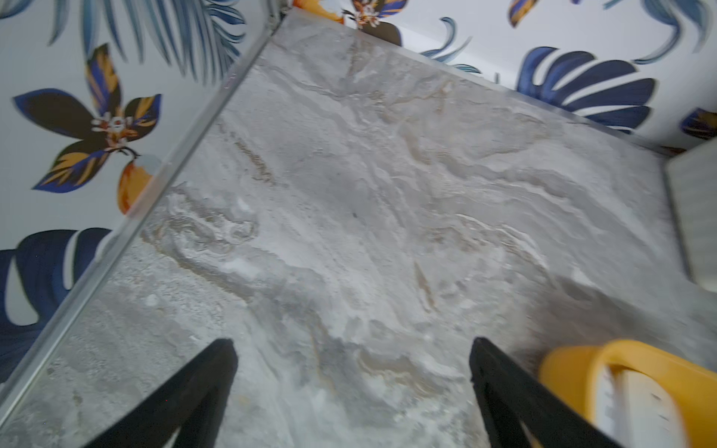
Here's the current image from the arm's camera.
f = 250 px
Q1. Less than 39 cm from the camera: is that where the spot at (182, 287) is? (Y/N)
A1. Y

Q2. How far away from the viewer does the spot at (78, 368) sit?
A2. approx. 21 cm

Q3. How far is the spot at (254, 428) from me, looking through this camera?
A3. approx. 21 cm

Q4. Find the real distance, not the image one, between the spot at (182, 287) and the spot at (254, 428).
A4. approx. 13 cm

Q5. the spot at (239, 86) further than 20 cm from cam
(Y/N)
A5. Y

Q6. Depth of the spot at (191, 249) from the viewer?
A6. approx. 25 cm

